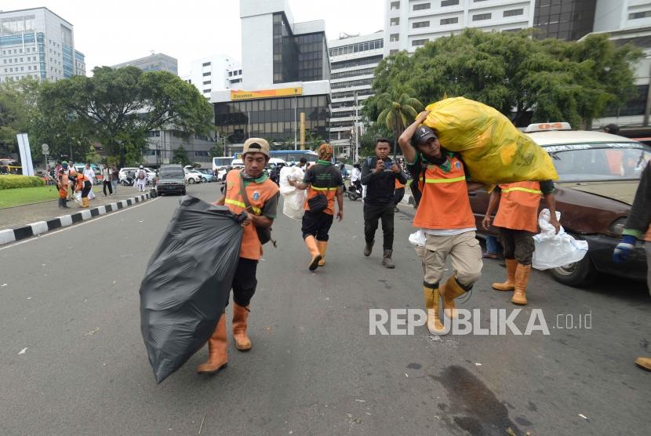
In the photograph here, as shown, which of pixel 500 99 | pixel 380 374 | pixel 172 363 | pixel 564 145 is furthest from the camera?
pixel 500 99

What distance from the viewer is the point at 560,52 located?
19891mm

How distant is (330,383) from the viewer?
2.41 meters

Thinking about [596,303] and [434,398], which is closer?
[434,398]

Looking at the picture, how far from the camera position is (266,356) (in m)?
2.76

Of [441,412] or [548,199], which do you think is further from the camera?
[548,199]

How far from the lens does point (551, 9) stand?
4941cm

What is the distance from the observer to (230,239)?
2396 millimetres

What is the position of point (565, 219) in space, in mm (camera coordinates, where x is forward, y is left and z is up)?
(4273, -2745, -22)

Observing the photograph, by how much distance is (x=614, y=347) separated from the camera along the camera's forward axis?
9.64 ft

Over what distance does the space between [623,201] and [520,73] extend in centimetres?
1706

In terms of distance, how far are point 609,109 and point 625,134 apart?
17.8m

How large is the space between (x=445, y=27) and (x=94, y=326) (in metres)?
62.3

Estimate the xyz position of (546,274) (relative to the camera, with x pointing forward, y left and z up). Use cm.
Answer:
(491, -289, -75)

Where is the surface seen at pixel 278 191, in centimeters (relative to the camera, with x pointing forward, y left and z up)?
(305, 38, 21)

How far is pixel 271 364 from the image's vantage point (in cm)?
265

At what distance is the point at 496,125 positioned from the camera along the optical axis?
2.68 metres

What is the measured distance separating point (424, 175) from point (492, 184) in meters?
0.57

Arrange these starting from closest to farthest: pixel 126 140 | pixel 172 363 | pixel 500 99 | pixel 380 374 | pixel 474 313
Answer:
pixel 172 363 → pixel 380 374 → pixel 474 313 → pixel 500 99 → pixel 126 140

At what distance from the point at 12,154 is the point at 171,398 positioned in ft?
254

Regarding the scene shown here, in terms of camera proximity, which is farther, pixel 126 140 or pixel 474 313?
pixel 126 140

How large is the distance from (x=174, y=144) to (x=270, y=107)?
22243 mm

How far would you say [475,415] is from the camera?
2104 mm
